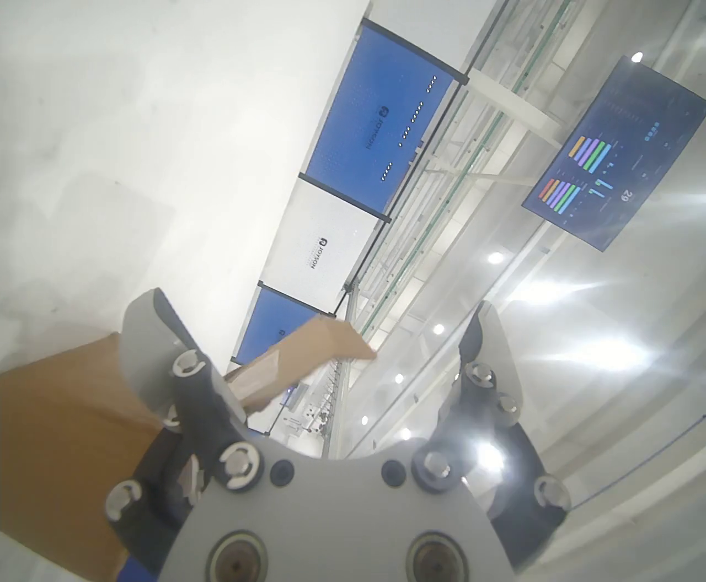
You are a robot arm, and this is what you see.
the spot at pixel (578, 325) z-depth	3.36 m
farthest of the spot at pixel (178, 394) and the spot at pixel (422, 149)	the spot at pixel (422, 149)
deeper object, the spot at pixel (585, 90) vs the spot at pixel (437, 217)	the spot at pixel (437, 217)
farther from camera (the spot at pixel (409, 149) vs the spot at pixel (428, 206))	the spot at pixel (428, 206)
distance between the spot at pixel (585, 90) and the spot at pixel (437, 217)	2.57 m
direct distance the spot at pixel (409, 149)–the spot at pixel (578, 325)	3.18 m
